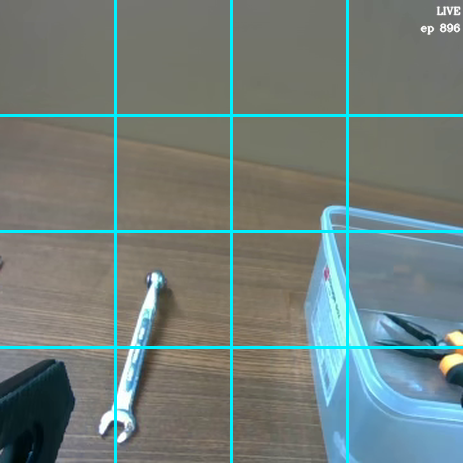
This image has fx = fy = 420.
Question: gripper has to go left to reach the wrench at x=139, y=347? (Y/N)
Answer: Y.

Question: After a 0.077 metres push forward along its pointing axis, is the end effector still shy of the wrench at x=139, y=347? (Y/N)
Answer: Y.

